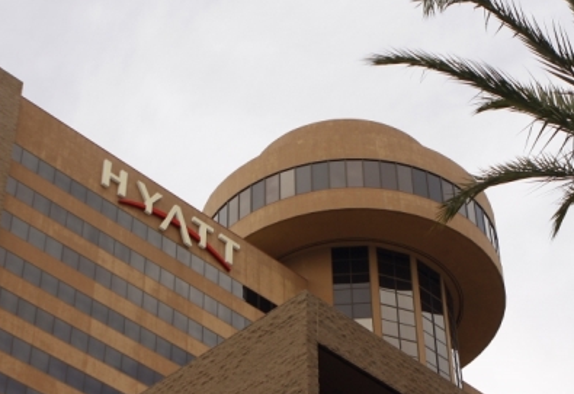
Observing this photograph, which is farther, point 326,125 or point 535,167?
point 326,125

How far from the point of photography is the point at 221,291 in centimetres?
5636

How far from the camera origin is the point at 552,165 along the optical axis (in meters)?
23.6

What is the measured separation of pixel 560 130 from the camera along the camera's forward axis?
23.1m

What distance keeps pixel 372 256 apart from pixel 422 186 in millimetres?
4391

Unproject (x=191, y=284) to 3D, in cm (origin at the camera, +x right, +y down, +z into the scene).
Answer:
(-444, 404, 5485)

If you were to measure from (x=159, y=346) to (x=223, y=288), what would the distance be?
6.04 m

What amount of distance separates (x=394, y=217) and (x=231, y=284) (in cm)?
881

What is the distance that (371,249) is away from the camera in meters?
61.2

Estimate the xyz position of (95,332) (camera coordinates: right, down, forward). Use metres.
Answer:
(-7.93, 5.59, 49.04)

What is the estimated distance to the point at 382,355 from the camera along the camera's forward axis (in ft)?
95.0

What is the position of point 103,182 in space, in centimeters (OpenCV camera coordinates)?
(-821, -65, 5338)

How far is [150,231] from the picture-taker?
54379 millimetres

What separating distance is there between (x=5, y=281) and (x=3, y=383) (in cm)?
444

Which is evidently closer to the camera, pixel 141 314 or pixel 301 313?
pixel 301 313

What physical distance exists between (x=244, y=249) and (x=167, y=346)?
891 centimetres

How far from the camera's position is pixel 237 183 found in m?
62.8

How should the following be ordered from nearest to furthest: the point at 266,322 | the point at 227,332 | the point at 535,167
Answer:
the point at 535,167 → the point at 266,322 → the point at 227,332

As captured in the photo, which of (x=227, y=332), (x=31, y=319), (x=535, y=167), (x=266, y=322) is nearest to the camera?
(x=535, y=167)

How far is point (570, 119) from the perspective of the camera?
22921mm

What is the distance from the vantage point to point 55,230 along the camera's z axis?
50.0 metres

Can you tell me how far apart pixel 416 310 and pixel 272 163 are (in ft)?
34.9

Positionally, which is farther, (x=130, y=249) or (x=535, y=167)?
(x=130, y=249)
